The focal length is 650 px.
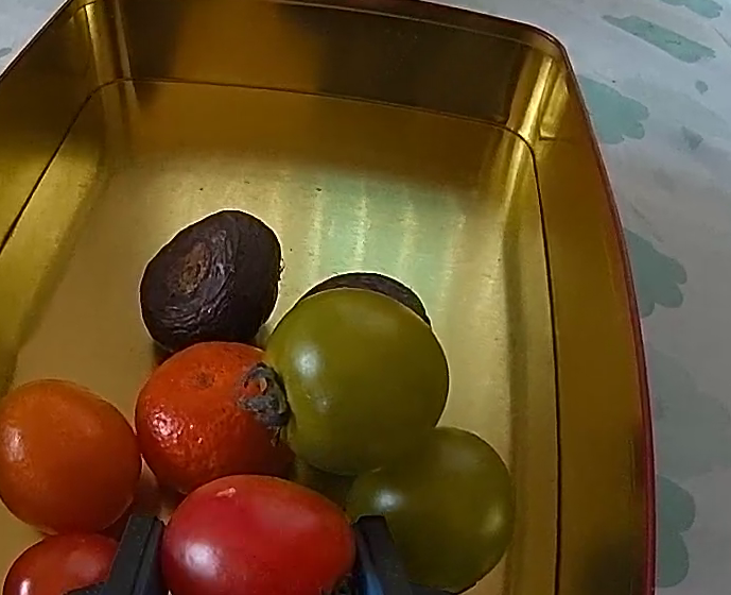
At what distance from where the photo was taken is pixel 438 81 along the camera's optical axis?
23.8cm

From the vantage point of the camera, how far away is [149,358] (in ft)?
0.56

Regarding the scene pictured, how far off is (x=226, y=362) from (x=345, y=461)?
0.04 metres

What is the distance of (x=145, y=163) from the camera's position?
0.712 ft

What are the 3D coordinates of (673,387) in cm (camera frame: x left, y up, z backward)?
(-9.9, -2.6, -19.1)

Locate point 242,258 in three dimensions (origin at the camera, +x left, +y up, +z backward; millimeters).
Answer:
(30, 10, -156)

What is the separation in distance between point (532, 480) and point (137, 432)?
0.333 feet

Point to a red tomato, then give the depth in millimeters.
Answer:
(259, 564), 93 millimeters

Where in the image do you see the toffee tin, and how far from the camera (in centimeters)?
(597, 239), 16.4 centimeters

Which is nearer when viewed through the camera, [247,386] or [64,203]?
[247,386]

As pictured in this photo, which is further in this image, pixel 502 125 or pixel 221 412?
pixel 502 125

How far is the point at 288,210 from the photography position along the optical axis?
211mm

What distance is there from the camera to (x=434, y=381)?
0.12 m

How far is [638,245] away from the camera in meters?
0.23

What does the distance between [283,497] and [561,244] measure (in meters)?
0.13

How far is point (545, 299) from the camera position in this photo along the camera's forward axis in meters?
0.20

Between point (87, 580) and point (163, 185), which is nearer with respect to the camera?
point (87, 580)

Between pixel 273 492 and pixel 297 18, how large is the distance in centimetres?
17.9

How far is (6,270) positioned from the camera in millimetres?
182
